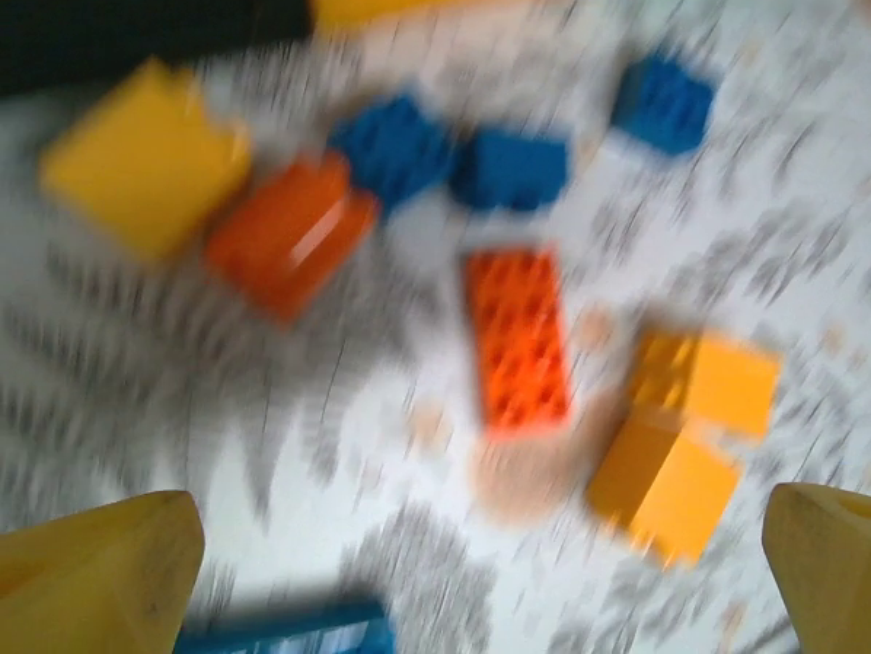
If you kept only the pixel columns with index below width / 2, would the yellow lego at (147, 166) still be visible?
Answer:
Yes.
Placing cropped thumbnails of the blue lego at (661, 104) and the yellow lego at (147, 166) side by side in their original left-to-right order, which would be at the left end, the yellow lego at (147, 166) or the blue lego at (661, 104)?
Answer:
The yellow lego.
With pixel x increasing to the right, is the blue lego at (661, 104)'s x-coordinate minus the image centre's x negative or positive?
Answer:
Positive.
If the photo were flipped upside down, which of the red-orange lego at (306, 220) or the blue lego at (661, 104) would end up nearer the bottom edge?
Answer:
The blue lego.
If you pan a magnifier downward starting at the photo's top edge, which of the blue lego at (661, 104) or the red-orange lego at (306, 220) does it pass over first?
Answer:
The blue lego.
